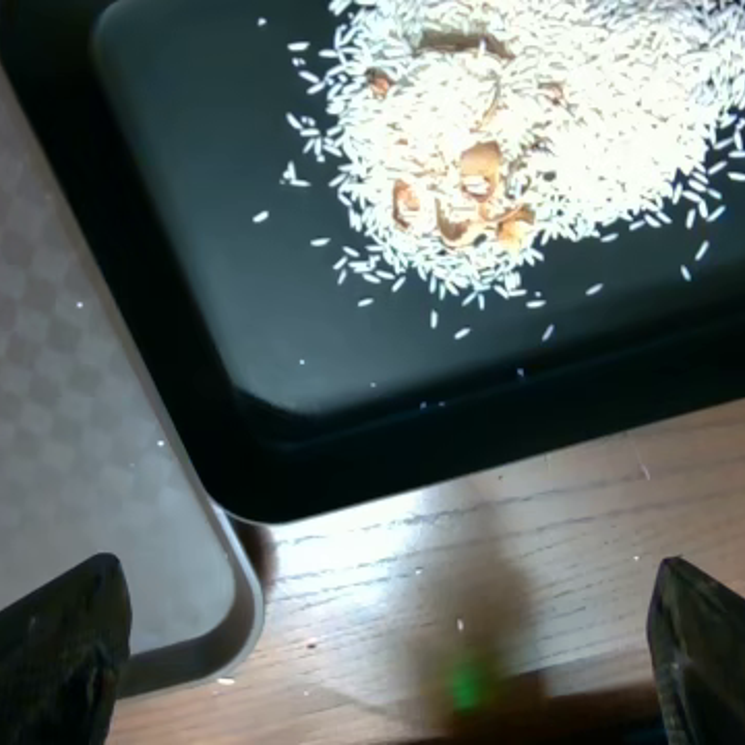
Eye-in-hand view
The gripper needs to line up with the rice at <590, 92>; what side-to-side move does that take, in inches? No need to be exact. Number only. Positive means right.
+3

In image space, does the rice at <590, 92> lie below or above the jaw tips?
above

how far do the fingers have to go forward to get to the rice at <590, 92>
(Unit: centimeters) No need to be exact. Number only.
16

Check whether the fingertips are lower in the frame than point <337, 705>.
no

